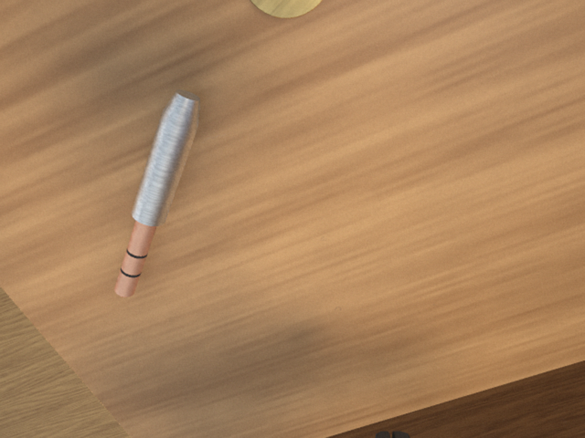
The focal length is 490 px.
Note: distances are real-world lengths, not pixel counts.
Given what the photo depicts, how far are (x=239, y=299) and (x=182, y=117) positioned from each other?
6.8 cm

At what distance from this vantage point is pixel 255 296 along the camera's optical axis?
0.541 ft

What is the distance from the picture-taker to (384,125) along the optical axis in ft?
0.453

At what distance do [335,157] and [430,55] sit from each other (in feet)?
0.122

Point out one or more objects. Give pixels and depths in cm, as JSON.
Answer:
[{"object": "plug", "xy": [159, 182], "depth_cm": 13.4}]

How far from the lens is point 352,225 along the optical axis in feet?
0.502

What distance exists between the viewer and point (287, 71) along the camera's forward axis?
0.429 feet

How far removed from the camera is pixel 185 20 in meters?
0.124

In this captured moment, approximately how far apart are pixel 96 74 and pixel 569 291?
0.164 m

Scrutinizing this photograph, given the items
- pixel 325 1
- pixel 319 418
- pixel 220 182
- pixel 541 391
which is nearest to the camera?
pixel 325 1

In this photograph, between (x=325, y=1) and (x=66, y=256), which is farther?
(x=66, y=256)

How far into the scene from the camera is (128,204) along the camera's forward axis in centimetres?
14.8

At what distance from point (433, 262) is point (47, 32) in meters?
0.131

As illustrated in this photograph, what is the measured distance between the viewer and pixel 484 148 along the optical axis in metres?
0.142

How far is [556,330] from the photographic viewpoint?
0.174m

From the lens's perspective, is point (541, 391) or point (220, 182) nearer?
point (220, 182)

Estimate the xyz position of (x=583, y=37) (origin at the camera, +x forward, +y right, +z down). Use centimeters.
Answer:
(12.8, 7.7, -4.8)

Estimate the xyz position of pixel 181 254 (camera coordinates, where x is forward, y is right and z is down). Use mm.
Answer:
(157, -36, 11)
